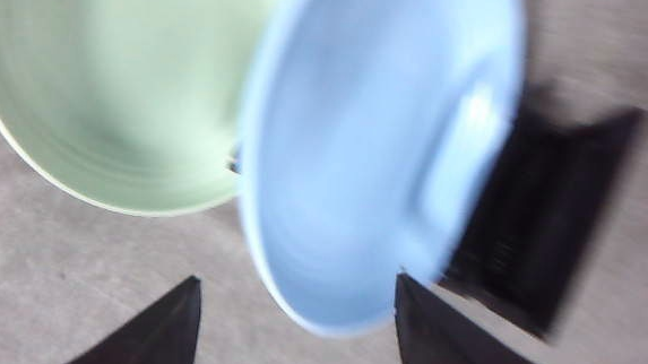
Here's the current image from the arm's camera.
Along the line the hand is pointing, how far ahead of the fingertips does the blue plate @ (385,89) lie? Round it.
Approximately 15 cm.

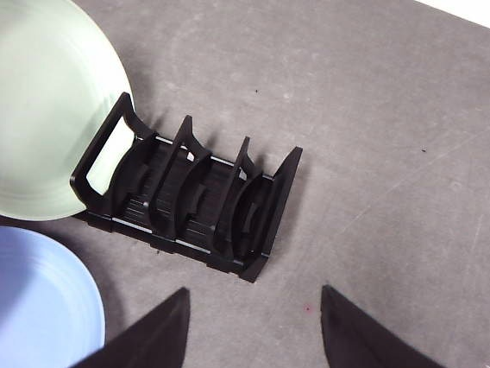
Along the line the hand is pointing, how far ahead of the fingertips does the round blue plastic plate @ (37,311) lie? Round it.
Approximately 18 cm.

